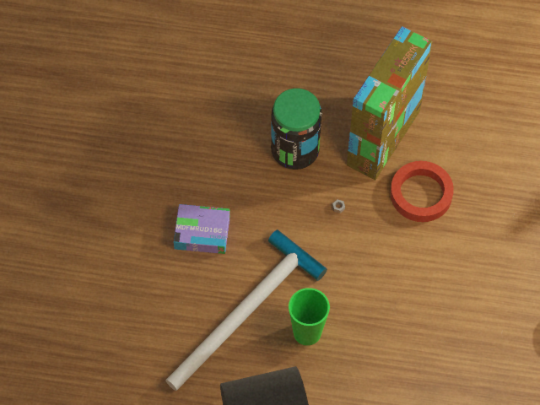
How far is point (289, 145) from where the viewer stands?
2697 millimetres

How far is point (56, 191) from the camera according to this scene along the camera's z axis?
2754mm

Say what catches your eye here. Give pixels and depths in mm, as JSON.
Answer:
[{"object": "cup", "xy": [308, 315], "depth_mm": 2625}, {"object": "box", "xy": [202, 229], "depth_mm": 2690}]

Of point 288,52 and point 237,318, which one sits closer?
point 237,318

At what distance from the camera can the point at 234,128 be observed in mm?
2814

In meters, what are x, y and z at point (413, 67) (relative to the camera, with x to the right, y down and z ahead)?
(0.236, -0.221, 2.606)

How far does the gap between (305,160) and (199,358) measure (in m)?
0.405

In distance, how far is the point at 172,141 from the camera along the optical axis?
280.2cm

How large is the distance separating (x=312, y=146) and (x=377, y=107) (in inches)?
7.42

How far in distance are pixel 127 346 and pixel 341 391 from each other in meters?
0.360

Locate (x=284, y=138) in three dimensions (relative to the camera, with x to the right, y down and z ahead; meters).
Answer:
(0.025, -0.108, 2.684)

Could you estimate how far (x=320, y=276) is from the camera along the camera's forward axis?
266.6 centimetres

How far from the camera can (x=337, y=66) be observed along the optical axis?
9.434ft

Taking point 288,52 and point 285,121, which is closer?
point 285,121

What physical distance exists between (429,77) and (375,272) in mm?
403

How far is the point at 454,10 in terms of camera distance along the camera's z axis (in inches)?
115.46

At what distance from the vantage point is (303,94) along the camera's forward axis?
2.677m
